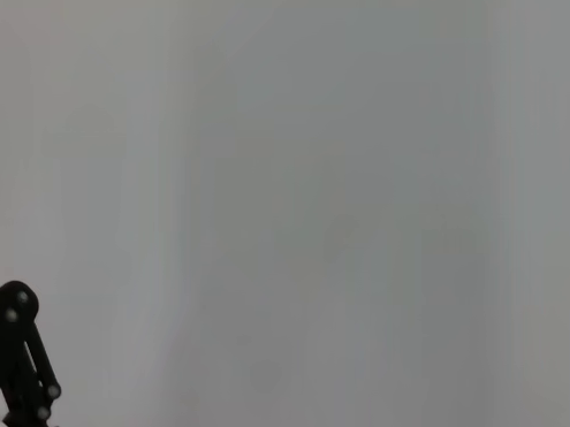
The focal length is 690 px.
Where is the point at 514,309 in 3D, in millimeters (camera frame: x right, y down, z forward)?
(129, 54, 395)

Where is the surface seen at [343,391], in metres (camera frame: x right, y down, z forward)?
(0.039, 0.119, 0.466)

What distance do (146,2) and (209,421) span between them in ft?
1.086

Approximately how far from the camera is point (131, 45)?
563 millimetres

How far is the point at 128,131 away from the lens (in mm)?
573

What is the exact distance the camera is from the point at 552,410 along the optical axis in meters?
0.387

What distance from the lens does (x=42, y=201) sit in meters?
0.650

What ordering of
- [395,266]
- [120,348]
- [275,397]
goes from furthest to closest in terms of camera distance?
[120,348], [275,397], [395,266]

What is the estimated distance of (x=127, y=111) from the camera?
1.877 feet

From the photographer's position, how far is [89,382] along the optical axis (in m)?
0.631

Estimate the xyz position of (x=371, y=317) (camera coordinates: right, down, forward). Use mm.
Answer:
(56, 67, 449)

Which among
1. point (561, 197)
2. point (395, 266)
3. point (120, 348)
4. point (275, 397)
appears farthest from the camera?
point (120, 348)

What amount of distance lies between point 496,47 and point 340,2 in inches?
4.26

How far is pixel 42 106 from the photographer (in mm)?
639

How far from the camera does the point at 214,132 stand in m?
0.517

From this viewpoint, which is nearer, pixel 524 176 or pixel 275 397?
pixel 524 176

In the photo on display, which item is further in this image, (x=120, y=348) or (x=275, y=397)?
(x=120, y=348)

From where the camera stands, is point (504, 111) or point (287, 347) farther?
point (287, 347)

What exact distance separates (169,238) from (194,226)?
0.096 feet

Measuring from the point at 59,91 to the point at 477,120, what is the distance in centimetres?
38.5

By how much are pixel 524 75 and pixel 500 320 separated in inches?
5.43

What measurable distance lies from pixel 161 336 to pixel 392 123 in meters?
0.266

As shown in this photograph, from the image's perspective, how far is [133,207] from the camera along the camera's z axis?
576 mm
